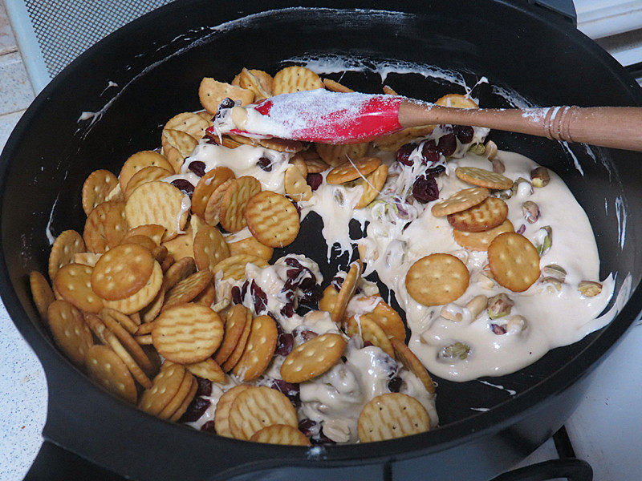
How long would the round cracker at column 392, row 418 be if I held it up to a ruler? A rough figure will do. Use a full sentence.
Based on the photo, the length of the round cracker at column 392, row 418 is estimated at 4 cm.
Set the gripper width for the golden brown cracker at column 187, row 333: how wide is it? A rough figure will do. Use a full sentence.
The true width of the golden brown cracker at column 187, row 333 is 4 cm.
